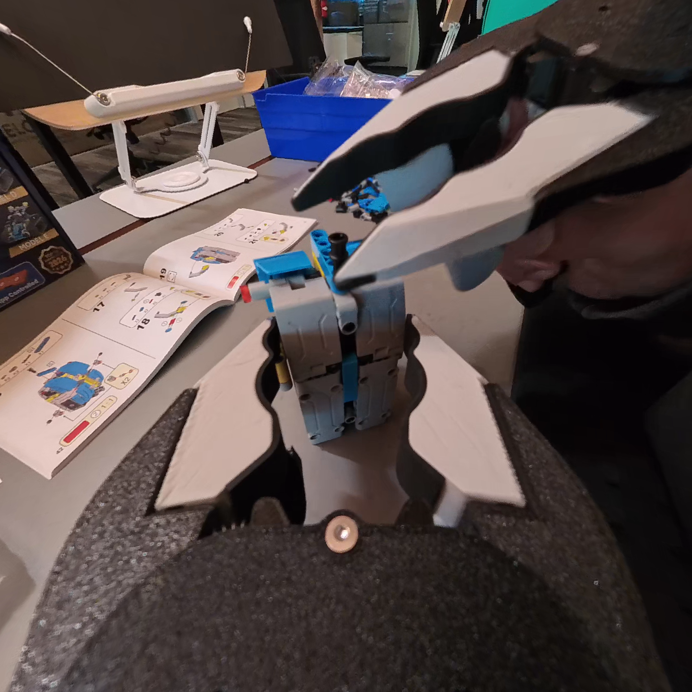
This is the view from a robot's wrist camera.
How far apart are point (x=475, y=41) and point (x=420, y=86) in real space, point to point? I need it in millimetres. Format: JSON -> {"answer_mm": 33}
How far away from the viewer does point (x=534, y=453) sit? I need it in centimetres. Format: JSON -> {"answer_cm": 7.0}
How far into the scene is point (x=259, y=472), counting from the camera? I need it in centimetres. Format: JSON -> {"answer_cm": 6.7}
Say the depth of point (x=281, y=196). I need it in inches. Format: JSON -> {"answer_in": 18.4}
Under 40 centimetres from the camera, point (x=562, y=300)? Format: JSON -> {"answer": true}
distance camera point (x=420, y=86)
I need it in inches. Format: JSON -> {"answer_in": 4.8}
